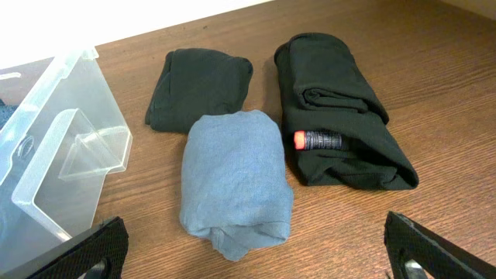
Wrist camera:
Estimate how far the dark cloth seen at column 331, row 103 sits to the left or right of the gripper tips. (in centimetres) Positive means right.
8.7
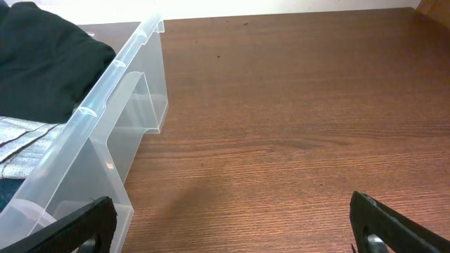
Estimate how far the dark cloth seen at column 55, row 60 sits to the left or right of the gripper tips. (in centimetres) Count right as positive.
-16.1
